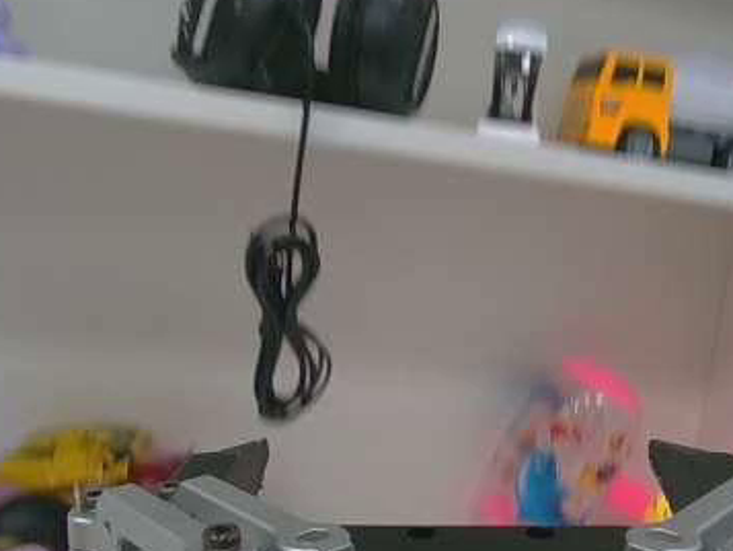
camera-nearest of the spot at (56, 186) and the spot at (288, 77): The spot at (288, 77)
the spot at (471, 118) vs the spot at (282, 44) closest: The spot at (282, 44)
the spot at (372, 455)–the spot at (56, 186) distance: 0.355m
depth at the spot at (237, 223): 0.685m
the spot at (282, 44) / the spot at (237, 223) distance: 0.249m
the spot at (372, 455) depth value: 0.740m
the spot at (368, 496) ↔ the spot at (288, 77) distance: 0.426m
